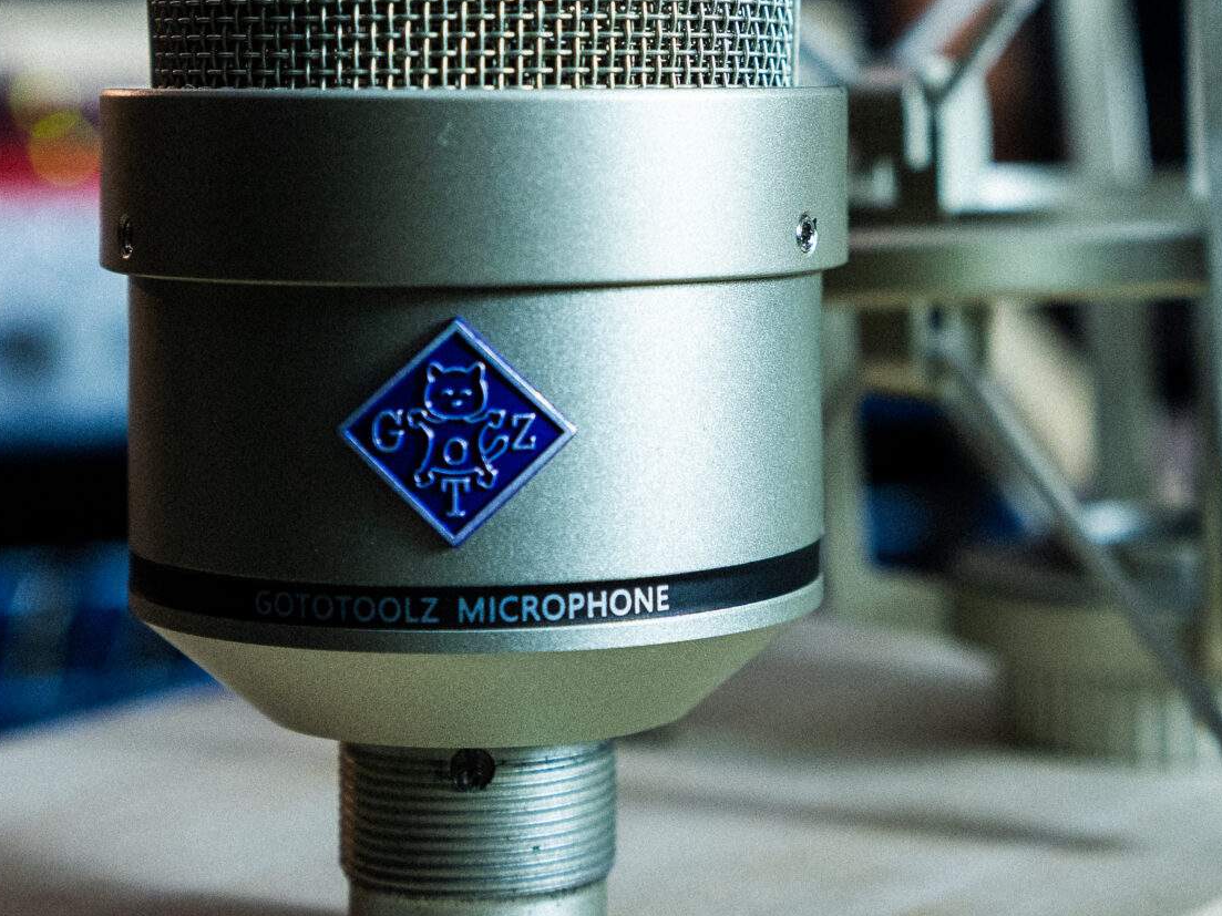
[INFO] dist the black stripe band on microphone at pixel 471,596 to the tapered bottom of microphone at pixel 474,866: 0.030 metres
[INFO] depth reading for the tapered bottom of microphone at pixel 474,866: 0.303 metres
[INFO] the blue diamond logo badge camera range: 0.284 metres
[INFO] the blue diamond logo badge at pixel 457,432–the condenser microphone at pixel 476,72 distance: 0.027 metres
